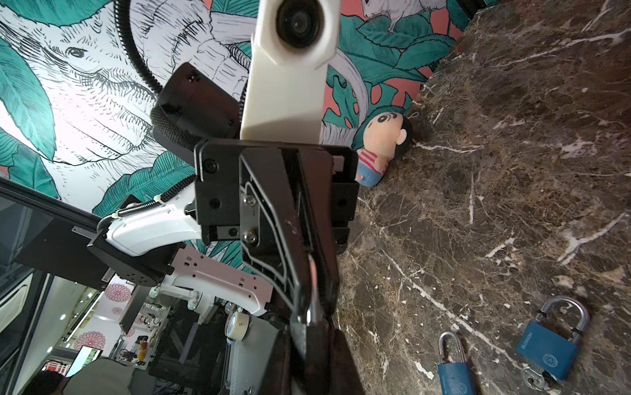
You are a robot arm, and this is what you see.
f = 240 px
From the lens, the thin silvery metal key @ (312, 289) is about 80 mm away.
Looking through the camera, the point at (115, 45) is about 533 mm away.
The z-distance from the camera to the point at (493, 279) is 320 mm.
